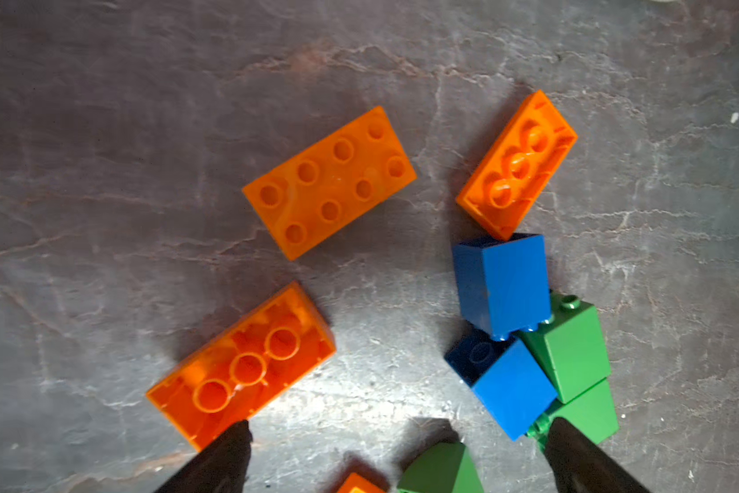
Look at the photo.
In a coordinate system for this image where y increases upward, would the blue brick at (501, 270) get a higher y value than the green brick at (442, 492)? Answer: yes
To guard the green brick at (442, 492) against a sideways collision with the orange brick at (278, 342), on which side of the green brick at (442, 492) should a bumper go, right or left? Answer: left
Which way, right or left, should the view swing so the shot moves off the orange brick at (278, 342) and onto the blue brick at (501, 270)? Answer: right
After flipping this image so left swaps with right, is the blue brick at (501, 270) on the right or left? Answer: left
